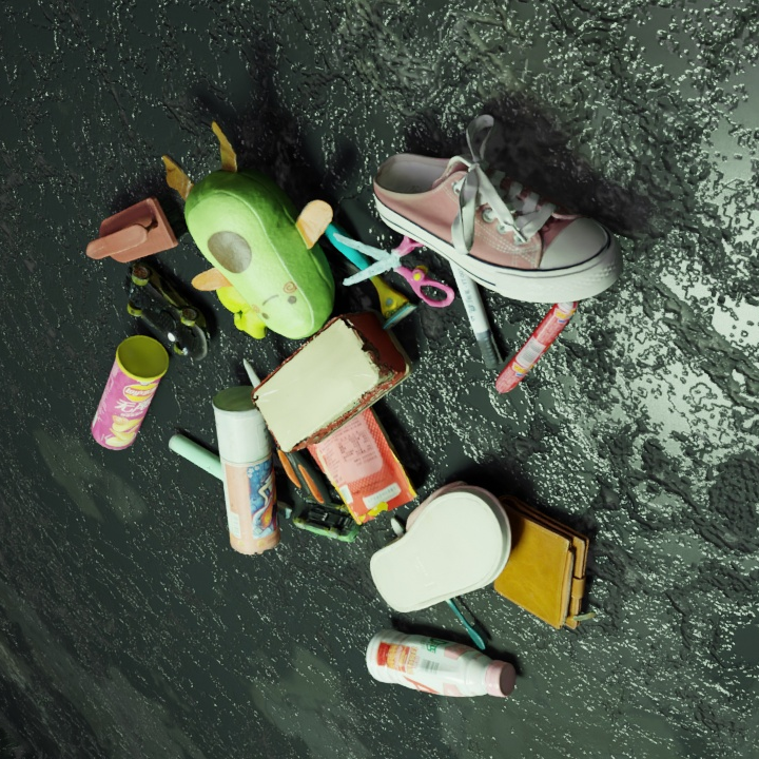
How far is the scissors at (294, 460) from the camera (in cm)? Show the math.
Opposite edges: (242, 360), (330, 503)
True size across the view ~ 20.2 cm
Size in the image = sqrt((330 - 242)**2 + (503 - 360)**2) = 168 px
Focal length ~ 970 px
Depth = focal length * true size / size in the image = 970 * 20.2 / 168 = 116.6 cm
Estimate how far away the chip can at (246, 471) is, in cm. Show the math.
Opposite edges: (238, 385), (260, 554)
True size across the view ~ 21.9 cm
Size in the image = sqrt((260 - 238)**2 + (554 - 385)**2) = 170 px
Depth = focal length * true size / size in the image = 970 * 21.9 / 170 = 125.0 cm
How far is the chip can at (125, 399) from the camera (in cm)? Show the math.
Opposite edges: (149, 336), (111, 450)
True size across the view ~ 17.1 cm
Size in the image = sqrt((149 - 111)**2 + (450 - 336)**2) = 120 px
Depth = focal length * true size / size in the image = 970 * 17.1 / 120 = 138.2 cm
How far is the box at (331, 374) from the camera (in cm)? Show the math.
Opposite edges: (269, 432), (389, 331)
True size across the view ~ 16.6 cm
Size in the image = sqrt((389 - 269)**2 + (432 - 331)**2) = 157 px
Depth = focal length * true size / size in the image = 970 * 16.6 / 157 = 102.6 cm
